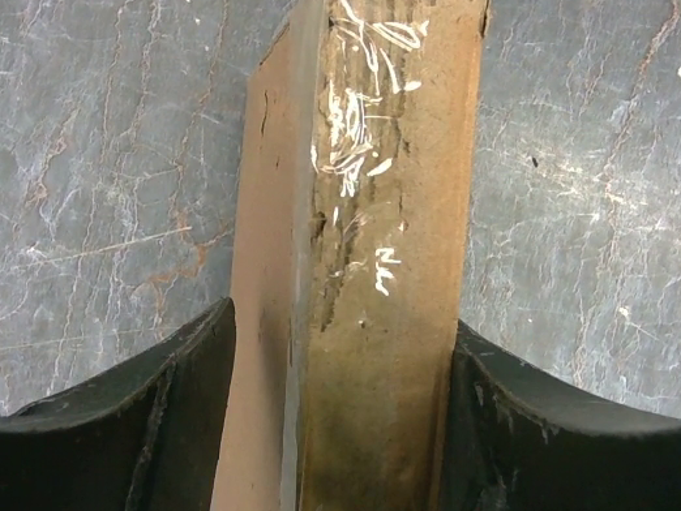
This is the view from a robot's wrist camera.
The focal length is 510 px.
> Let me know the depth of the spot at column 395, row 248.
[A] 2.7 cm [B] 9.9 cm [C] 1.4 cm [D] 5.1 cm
[B]
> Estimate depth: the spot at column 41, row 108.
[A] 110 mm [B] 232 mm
[B]
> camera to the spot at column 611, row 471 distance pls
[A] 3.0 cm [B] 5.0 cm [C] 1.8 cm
[B]
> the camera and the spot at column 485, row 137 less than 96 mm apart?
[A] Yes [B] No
[B]
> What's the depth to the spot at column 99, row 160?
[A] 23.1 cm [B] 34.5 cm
[A]
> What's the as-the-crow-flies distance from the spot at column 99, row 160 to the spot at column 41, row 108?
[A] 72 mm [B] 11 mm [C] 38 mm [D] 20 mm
[C]
